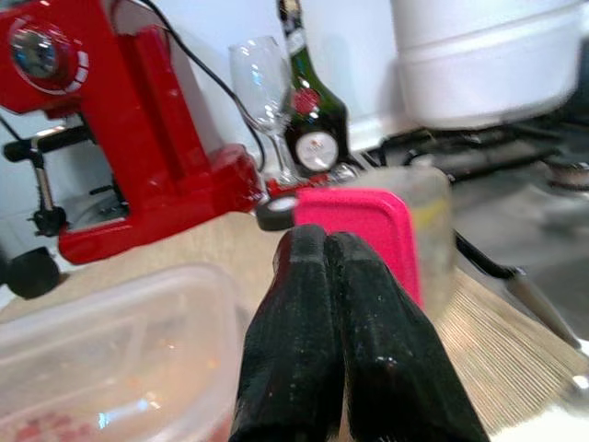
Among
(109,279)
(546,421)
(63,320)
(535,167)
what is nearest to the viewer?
(546,421)

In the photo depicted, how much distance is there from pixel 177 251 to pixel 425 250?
0.30 metres

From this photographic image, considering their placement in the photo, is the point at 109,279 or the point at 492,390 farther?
the point at 109,279

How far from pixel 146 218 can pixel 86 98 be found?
0.482 ft

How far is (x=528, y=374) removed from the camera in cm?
16.1

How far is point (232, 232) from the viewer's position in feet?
1.38

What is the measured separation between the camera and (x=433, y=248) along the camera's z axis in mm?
190

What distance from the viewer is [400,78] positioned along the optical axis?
47.0 cm

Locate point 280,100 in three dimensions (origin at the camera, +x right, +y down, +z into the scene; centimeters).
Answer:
(-1.9, -15.5, 49.9)

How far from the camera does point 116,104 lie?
1.317 feet

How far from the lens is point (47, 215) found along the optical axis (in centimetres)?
51.1

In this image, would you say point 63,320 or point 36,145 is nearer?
point 63,320

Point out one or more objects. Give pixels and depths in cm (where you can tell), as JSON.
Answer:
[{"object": "wine glass", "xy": [260, 87]}, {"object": "dark bottle", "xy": [308, 110], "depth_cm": 49.9}, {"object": "pink lid", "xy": [358, 225], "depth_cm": 17.3}]

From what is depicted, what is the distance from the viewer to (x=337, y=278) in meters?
0.07

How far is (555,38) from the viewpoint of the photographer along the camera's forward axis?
1.186 ft

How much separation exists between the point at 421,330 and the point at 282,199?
1.270ft

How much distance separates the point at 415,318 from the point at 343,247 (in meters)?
0.02

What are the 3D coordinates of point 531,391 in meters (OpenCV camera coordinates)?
(0.101, 0.075, 0.156)
